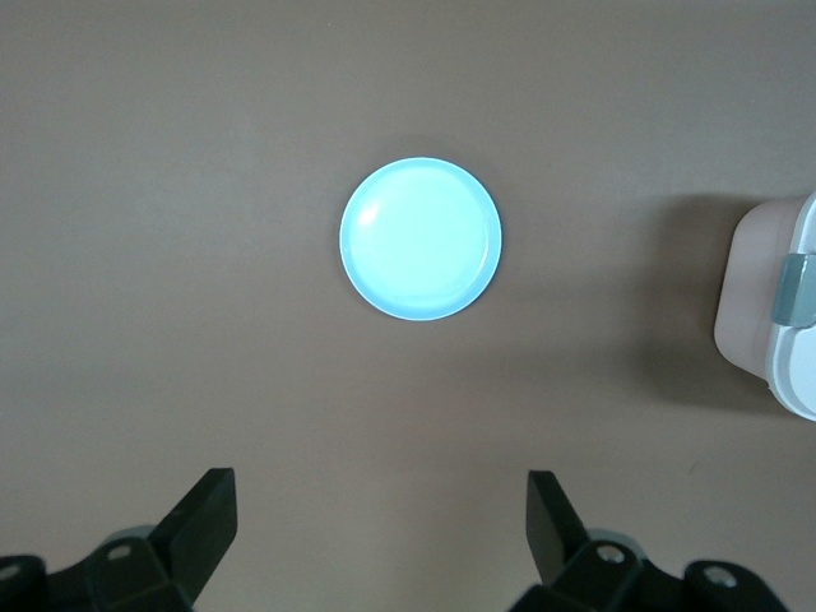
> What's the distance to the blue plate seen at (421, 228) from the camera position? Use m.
0.578m
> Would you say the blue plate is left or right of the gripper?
right
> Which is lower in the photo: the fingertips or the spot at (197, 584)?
the spot at (197, 584)
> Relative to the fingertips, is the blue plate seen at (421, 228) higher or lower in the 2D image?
higher
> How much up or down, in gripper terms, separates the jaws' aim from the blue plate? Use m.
up 0.122m
